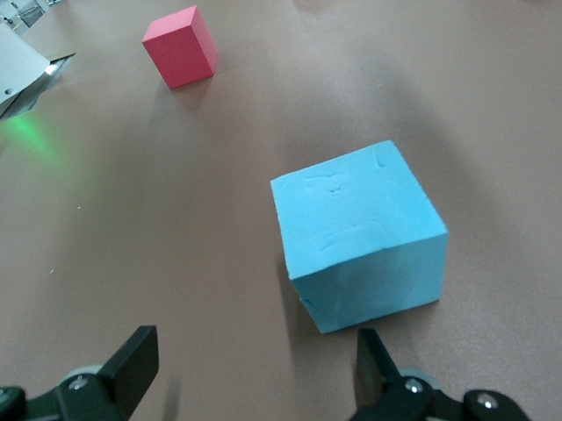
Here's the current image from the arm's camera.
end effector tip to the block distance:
7.0 centimeters
